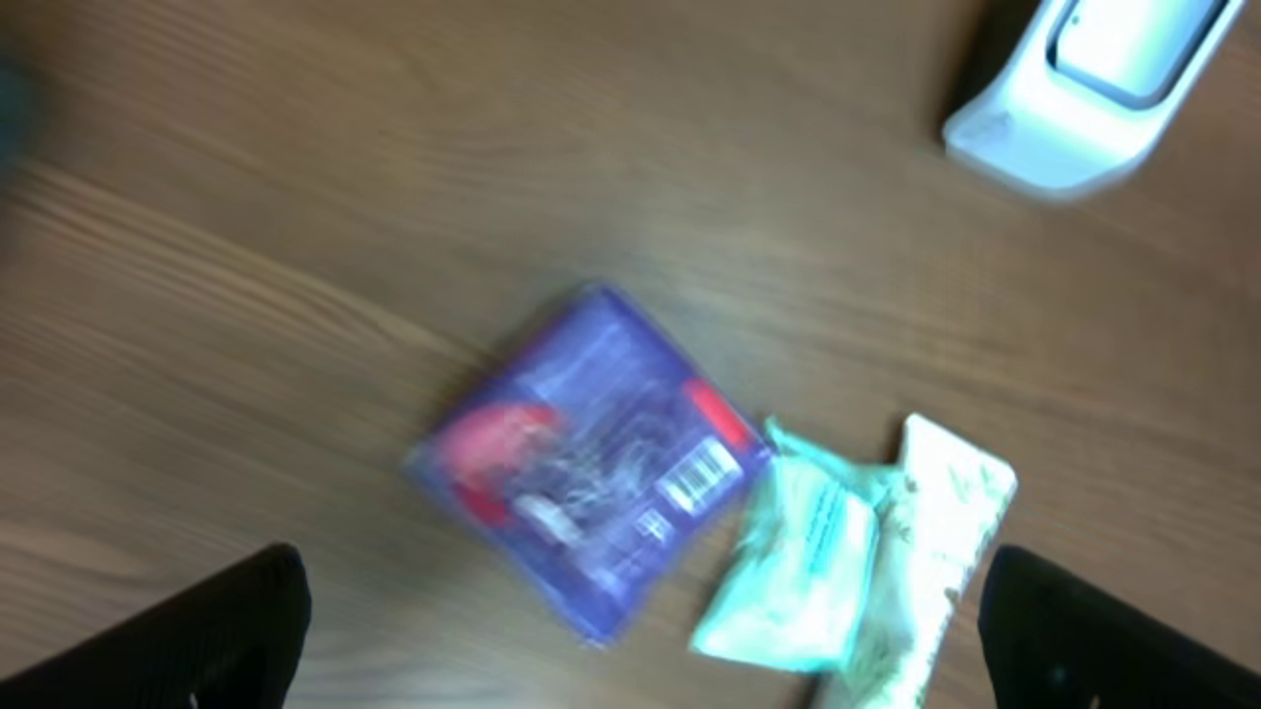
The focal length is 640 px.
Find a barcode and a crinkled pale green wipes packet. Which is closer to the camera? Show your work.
Barcode: at (702, 473), depth ~ 29.5 cm
Crinkled pale green wipes packet: at (791, 601), depth ~ 33.4 cm
Depths: 29.5 < 33.4
Closer: barcode
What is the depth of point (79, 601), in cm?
31.0
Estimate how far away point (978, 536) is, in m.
0.345
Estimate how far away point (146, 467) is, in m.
0.315
